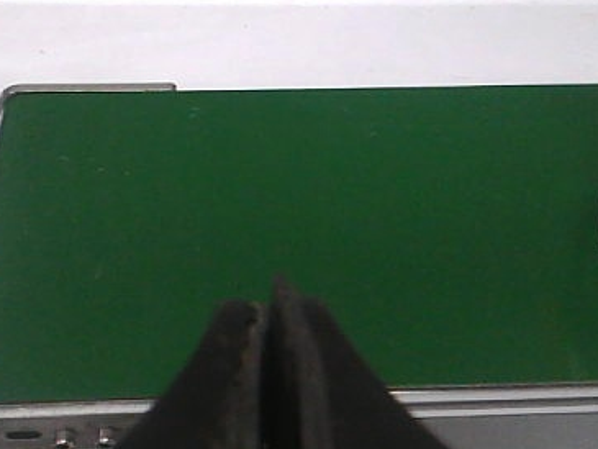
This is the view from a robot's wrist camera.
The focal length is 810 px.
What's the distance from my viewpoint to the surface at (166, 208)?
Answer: About 32.5 cm.
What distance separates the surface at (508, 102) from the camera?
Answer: 37.4 cm, roughly.
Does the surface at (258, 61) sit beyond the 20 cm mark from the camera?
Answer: Yes
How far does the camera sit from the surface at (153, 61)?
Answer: It's 47.3 cm away.
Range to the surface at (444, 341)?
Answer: About 29.6 cm from the camera.
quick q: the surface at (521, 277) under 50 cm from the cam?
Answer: Yes
